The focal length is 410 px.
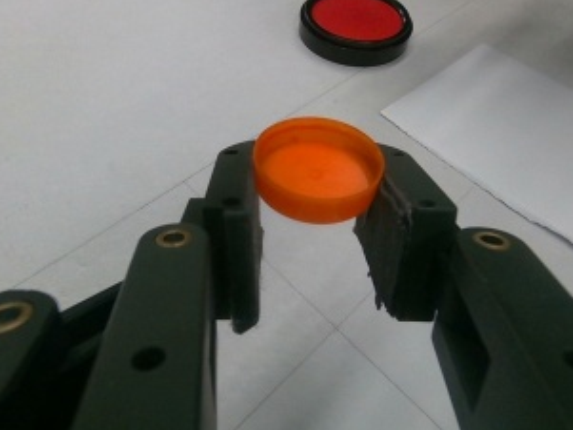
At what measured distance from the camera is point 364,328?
153mm

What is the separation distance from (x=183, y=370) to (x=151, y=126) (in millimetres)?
173

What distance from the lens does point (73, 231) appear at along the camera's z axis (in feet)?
0.546

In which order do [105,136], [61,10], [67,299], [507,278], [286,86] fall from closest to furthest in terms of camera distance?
[507,278]
[67,299]
[105,136]
[286,86]
[61,10]

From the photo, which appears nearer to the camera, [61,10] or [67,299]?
[67,299]

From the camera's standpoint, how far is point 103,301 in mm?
75

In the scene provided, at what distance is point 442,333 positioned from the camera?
0.082 meters

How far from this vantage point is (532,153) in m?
0.212

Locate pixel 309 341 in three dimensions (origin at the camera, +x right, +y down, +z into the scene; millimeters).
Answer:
(8, 45, 148)

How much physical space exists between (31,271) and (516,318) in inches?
6.36

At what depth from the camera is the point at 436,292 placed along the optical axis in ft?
0.285

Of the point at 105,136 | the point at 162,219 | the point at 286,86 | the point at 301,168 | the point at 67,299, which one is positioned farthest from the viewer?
the point at 286,86

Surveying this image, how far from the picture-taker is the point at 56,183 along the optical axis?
0.180 m

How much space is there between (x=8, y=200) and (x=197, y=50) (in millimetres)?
132

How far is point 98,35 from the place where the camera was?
244 millimetres

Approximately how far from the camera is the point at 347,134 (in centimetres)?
11.0

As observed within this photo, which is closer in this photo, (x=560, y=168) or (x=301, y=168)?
(x=301, y=168)

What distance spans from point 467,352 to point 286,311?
86mm

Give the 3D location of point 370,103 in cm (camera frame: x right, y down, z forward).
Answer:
(4.6, -6.1, 22.6)

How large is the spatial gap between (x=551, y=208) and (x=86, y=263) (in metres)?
0.203

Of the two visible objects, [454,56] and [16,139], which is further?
[454,56]

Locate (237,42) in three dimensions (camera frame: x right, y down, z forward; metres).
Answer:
(-0.030, -0.104, 0.249)

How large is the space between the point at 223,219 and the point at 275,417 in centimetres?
8.3
